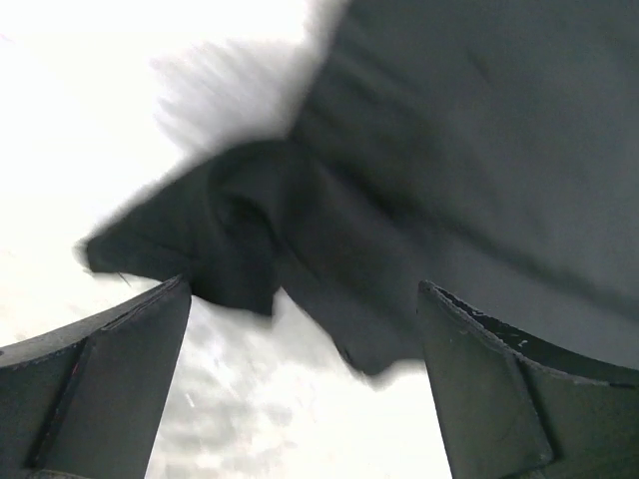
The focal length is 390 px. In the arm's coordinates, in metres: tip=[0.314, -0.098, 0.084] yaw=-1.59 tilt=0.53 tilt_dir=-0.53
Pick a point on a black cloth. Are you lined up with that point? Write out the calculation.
Black cloth: at (457, 155)
Where the gripper would land: (270, 220)
Error right in the picture ≈ 0.110 m
Error up in the picture ≈ 0.032 m
Picture right, in the arm's axes = (cos(yaw), sin(yaw)) = (cos(-1.59), sin(-1.59)) = (-0.019, -1.000)
Picture up, in the arm's axes = (-sin(yaw), cos(yaw)) = (1.000, -0.019)
Move = error right * picture right + error up * picture up = 0.110 * (-0.019, -1.000) + 0.032 * (1.000, -0.019) = (0.030, -0.111) m
Goal = tip + move = (0.314, -0.098) + (0.030, -0.111) = (0.344, -0.209) m
Length of the move = sqrt(0.030^2 + (-0.111)^2) = 0.115 m
Lined up (within 0.02 m)? 0.115 >= 0.02, so no
